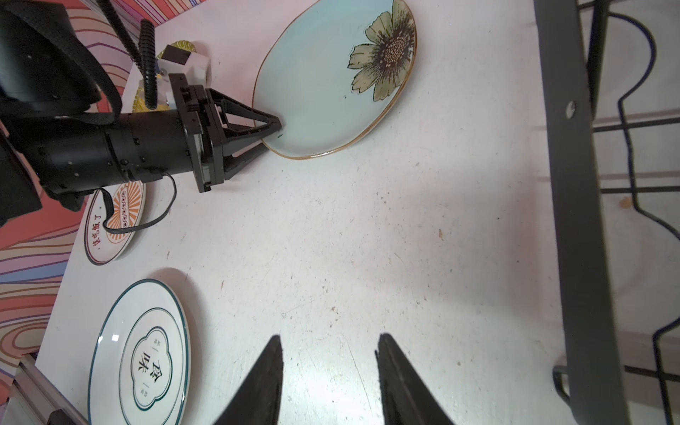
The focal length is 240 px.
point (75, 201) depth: 21.6 centimetres
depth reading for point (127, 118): 21.2 centimetres
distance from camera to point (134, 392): 30.3 centimetres
